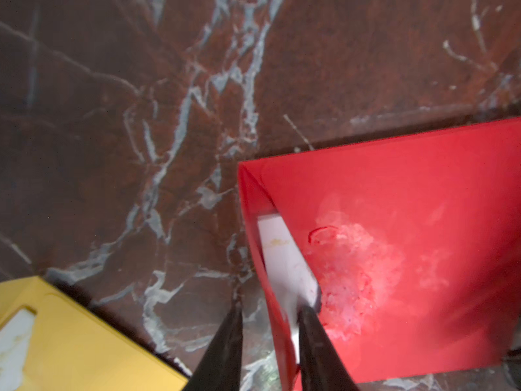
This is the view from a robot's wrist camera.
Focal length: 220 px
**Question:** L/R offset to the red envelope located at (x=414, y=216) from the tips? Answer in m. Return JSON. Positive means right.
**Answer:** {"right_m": 0.054}

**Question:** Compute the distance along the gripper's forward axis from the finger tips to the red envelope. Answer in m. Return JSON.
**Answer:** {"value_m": 0.008}

